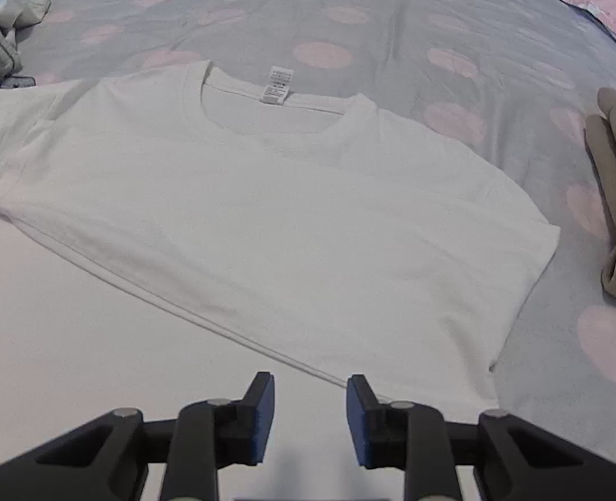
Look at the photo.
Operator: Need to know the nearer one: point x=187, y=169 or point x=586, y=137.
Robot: point x=187, y=169
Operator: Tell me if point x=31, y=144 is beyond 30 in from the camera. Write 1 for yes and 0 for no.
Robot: 0
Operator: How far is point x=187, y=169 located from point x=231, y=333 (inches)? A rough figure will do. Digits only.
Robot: 6
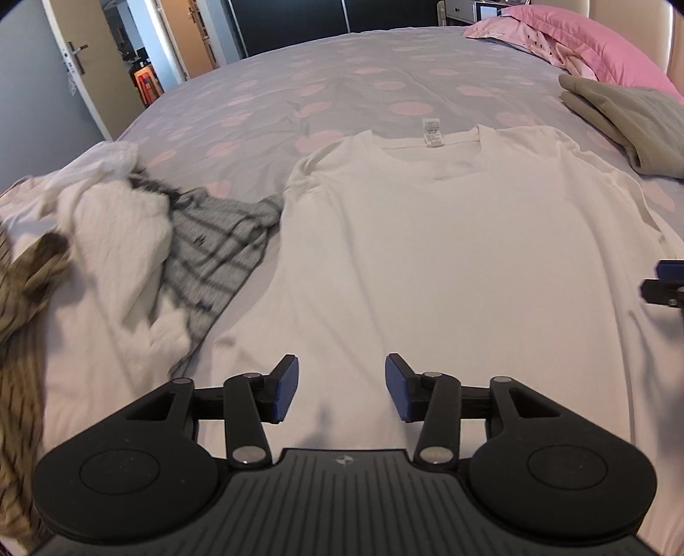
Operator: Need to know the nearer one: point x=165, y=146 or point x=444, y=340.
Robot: point x=444, y=340
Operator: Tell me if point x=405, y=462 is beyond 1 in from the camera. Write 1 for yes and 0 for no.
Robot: 1
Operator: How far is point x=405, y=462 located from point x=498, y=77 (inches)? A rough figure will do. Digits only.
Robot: 32
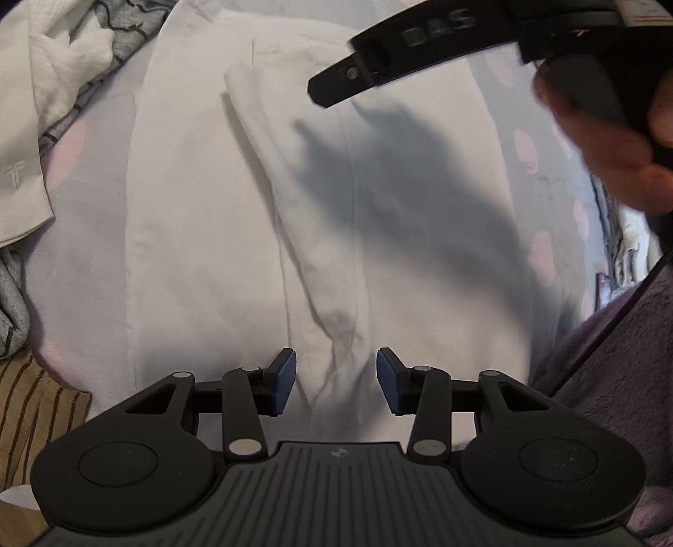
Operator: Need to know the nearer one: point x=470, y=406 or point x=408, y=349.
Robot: point x=470, y=406
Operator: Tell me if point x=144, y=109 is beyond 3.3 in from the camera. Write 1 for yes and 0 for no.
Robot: 1
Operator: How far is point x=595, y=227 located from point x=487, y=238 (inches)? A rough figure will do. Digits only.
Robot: 16
